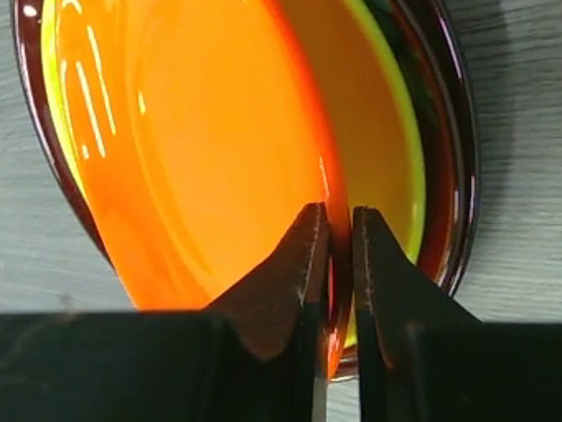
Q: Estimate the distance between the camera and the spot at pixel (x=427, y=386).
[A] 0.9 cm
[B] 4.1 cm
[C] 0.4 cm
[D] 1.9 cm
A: B
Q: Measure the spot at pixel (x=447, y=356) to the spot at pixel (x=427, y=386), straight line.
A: 0.3 cm.
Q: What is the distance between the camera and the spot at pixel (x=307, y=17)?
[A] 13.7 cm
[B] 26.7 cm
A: A
